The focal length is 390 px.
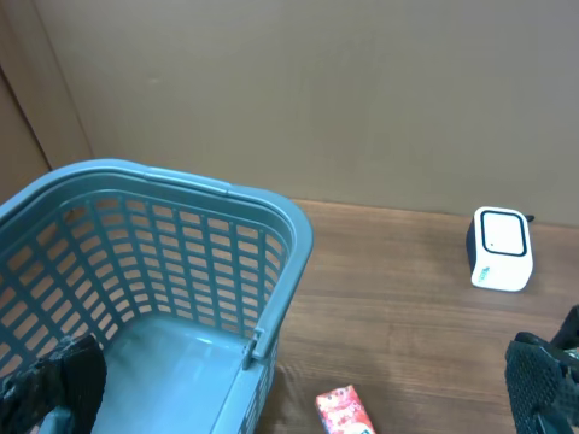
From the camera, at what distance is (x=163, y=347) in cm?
58.7

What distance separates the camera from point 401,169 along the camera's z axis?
745 mm

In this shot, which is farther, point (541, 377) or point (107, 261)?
point (107, 261)

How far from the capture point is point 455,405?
0.51m

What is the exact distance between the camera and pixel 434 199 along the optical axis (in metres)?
0.78

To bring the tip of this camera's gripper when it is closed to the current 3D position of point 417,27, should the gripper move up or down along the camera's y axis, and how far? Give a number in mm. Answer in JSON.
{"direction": "up", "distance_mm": 316}

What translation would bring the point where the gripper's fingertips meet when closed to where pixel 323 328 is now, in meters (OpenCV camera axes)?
(0.050, 0.138, 0.507)

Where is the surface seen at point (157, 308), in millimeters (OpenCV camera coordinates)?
(-202, 140, 609)

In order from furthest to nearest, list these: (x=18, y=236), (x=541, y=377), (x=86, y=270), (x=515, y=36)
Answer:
(x=515, y=36), (x=86, y=270), (x=18, y=236), (x=541, y=377)

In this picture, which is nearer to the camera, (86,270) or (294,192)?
(86,270)

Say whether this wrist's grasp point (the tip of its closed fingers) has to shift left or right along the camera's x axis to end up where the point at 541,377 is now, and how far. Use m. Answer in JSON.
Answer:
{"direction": "right", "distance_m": 0.048}

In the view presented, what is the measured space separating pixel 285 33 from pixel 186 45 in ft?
0.57

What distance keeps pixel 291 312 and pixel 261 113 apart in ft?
1.18

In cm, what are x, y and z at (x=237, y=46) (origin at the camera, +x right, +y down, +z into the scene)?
(-8.5, -28.0, 64.7)

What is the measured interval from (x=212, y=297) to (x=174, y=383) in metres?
0.14

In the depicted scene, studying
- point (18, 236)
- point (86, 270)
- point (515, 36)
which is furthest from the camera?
point (515, 36)

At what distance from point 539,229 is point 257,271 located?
0.62 meters

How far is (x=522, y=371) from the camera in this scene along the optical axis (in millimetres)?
83

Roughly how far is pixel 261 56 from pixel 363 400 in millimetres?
549

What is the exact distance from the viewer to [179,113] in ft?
2.50

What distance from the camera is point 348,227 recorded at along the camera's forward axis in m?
0.77

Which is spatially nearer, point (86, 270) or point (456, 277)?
point (86, 270)

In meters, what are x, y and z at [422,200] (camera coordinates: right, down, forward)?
(0.271, -0.033, 0.784)

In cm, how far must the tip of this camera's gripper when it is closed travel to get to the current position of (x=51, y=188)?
38.8

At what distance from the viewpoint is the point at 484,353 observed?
562 millimetres

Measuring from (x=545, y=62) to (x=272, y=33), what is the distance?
0.42 meters

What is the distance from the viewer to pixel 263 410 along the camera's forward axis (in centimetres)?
51.4
